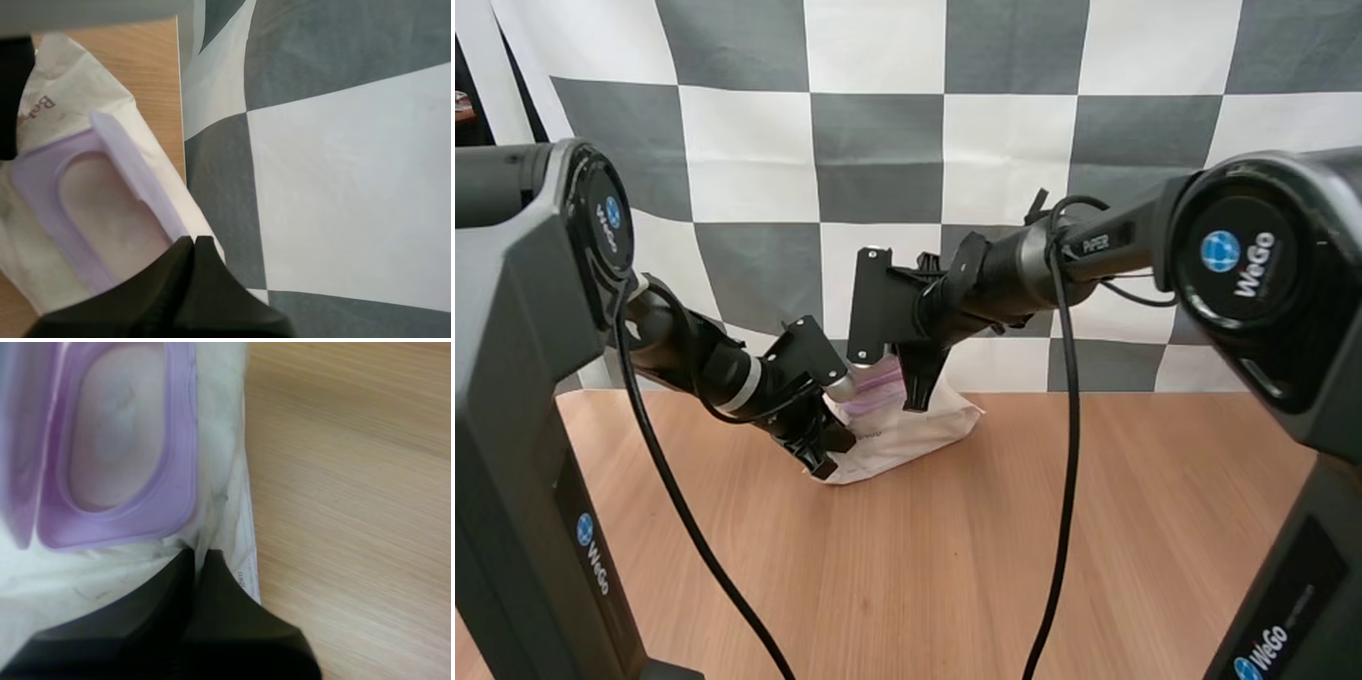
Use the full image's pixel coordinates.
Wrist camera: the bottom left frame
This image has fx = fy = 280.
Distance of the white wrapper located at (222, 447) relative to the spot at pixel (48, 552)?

approx. 13.2 cm

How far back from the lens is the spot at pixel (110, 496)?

approx. 19.4 cm

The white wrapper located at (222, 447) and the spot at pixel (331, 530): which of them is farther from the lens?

the white wrapper located at (222, 447)

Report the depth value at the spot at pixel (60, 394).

approx. 22.2 cm

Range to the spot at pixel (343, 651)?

approx. 13.5 cm

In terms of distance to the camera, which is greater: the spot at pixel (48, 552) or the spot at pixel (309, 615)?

the spot at pixel (48, 552)

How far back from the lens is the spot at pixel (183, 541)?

approx. 16.2 cm

